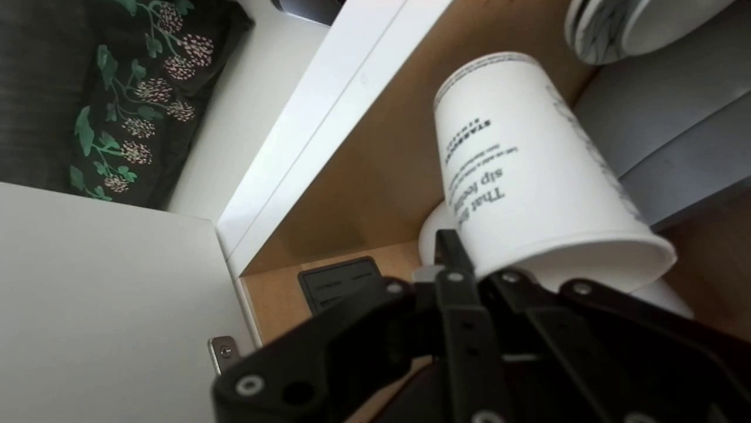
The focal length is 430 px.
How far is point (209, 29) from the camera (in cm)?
94.3
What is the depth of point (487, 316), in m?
0.10
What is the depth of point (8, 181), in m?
1.39
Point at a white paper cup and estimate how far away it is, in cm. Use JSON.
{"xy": [543, 210], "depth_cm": 13.2}
